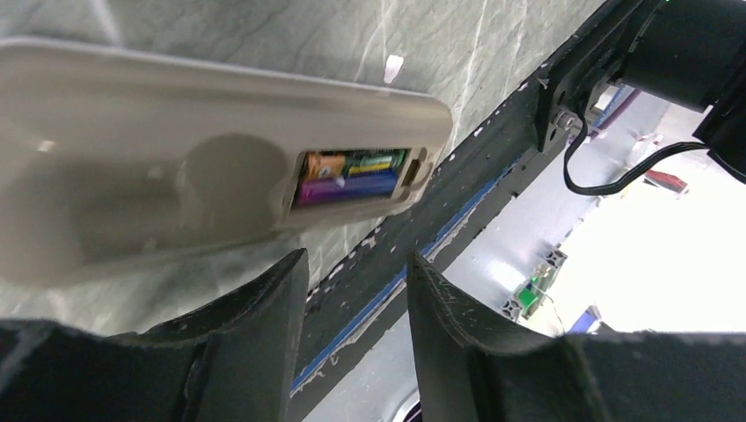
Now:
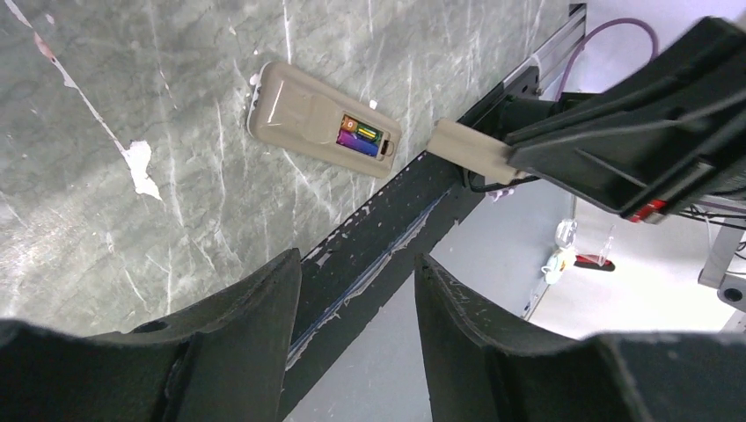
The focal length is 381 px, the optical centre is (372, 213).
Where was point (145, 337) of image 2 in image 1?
on the gripper
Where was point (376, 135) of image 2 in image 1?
[393, 160]
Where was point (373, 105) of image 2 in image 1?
[394, 67]
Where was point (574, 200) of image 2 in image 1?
[668, 104]
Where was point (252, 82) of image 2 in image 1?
out of view
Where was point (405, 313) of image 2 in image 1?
hidden
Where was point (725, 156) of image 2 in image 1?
out of view
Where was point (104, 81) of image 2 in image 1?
out of view
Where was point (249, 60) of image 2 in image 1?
out of view
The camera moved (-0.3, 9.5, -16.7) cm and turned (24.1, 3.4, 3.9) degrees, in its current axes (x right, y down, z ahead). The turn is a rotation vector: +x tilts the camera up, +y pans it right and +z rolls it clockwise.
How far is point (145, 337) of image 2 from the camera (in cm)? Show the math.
Same point in image 1: it moves with the camera, so can't triangulate
Depth by eye ≈ 6.6 cm
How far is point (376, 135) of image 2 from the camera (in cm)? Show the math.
Same point in image 1: (393, 160)
Lens distortion: small
With the camera's turn undone = (393, 160) rotated by (-24.1, -3.4, -3.9) degrees = (372, 323)
Parallax in y = 323 - 135 = 188 px
Pixels from centre = 323 - 213 = 110 px
Depth = (focal length · move down - pixels from centre · move ahead) / parallax = (381 · 9.5 - 110 · (-16.7)) / 188 = (3619.5 - (-1837)) / 188 = 5456.5 / 188 = 29.0 cm
